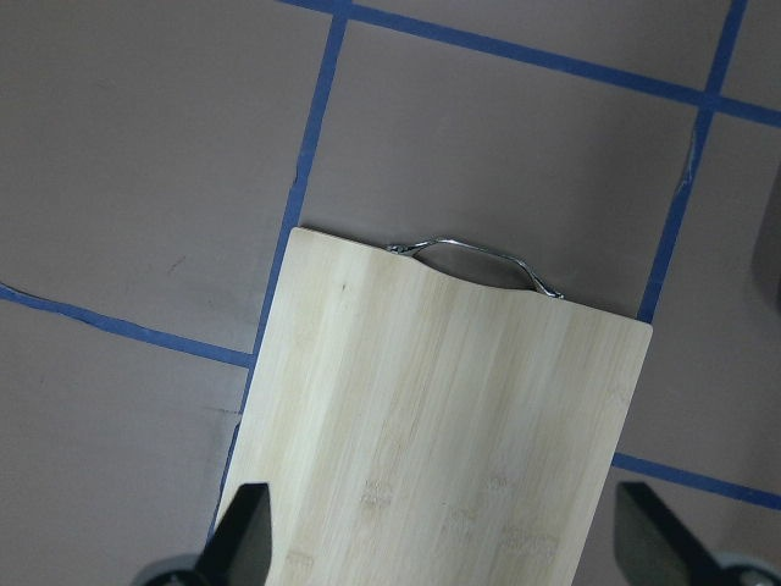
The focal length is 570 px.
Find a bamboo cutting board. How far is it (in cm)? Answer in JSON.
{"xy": [432, 421], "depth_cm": 36.8}
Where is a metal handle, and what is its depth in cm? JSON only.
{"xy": [399, 249], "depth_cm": 37.1}
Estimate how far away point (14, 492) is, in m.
0.405
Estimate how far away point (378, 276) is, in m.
0.364
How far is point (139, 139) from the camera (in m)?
0.378
